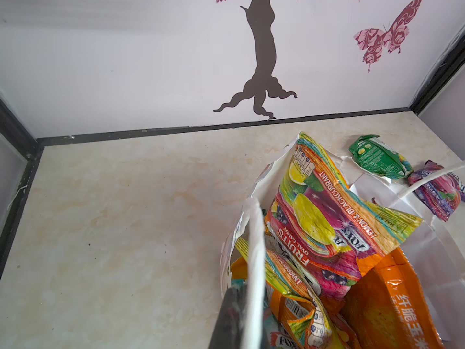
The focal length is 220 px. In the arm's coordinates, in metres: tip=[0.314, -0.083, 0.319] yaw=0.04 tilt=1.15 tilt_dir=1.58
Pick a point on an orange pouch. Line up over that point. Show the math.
Orange pouch: at (385, 311)
Where the gripper would land: (218, 347)
Offset right in the image ≈ 0.145 m
Offset up in the image ≈ 0.015 m
Image right, in the arm's axes = (cos(yaw), sin(yaw)) = (cos(0.04), sin(0.04)) = (0.999, 0.040)
Image up, in the arm's axes = (-sin(yaw), cos(yaw)) = (-0.040, 0.999)
Move = offset right × image right + offset up × image up = 0.145 × (0.999, 0.040) + 0.015 × (-0.040, 0.999) = (0.144, 0.021) m
New position = tip + move = (0.314, -0.083) + (0.144, 0.021) = (0.458, -0.062) m
Distance to move = √(0.144² + 0.021²) = 0.146 m
Lined up already (within 0.02 m)? 0.146 ≥ 0.02, so no
